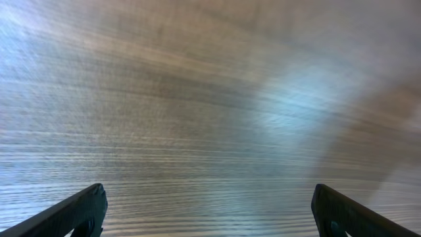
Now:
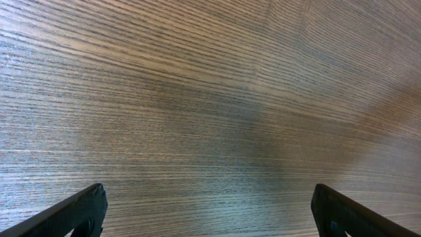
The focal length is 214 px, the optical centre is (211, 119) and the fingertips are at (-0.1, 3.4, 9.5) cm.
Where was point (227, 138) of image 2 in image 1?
[224, 125]
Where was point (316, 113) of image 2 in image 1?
[308, 103]
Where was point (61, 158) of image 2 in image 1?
[76, 140]
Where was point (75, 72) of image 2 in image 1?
[87, 64]
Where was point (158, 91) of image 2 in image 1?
[160, 82]
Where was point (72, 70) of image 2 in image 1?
[85, 63]
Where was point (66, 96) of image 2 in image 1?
[80, 85]
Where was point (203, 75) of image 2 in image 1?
[199, 68]
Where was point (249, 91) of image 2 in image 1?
[243, 81]
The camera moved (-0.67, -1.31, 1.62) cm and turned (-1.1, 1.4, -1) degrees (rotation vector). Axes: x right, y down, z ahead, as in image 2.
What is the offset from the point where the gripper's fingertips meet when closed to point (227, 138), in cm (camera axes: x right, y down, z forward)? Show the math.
Match in image 1: (224, 125)
Lens distortion: small
With the camera's turn undone = (224, 125) rotated by (1.1, -1.4, 1) degrees = (219, 121)
Shift in y = 121 - 138 = -17 px
Pixels from centre = 121 - 119 = 2 px
Depth = (focal length * move down - pixels from centre * move ahead) / shift = (214 * (-1.31) - 2 * 1.62) / (-17) = (-280.34 - 3.24) / (-17) = -283.58 / (-17) = 16.7 cm
Right of the camera = (x - centre x) * depth / focal length = (227 - 211) * 16.7 / 214 = 1.2 cm
Down from the camera = (y - centre y) * depth / focal length = (138 - 119) * 16.7 / 214 = 1.5 cm
From the fingertips = (right, down, depth) - fingertips = (1.2, 1.5, 16.7) - (-0.1, 3.4, 9.5) = (1.3, -1.9, 7.2) cm
Would closing now pinch that exact spot? no
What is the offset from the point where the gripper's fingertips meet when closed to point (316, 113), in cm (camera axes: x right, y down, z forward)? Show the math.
Match in image 1: (308, 103)
Lens distortion: small
With the camera's turn undone = (308, 103) rotated by (1.1, -1.4, 1) degrees = (302, 101)
Shift in x = 302 - 316 = -14 px
Pixels from centre = 302 - 211 = 91 px
Depth = (focal length * move right - pixels from centre * move ahead) / shift = (214 * (-0.67) - 91 * 1.62) / (-14) = (-143.38 - 147.42) / (-14) = -290.8 / (-14) = 20.8 cm
Right of the camera = (x - centre x) * depth / focal length = (316 - 211) * 20.8 / 214 = 10.2 cm
Down from the camera = (y - centre y) * depth / focal length = (113 - 119) * 20.8 / 214 = -0.6 cm
From the fingertips = (right, down, depth) - fingertips = (10.2, -0.6, 20.8) - (-0.1, 3.4, 9.5) = (10.3, -4.0, 11.3) cm
Would closing now pinch that exact spot? no
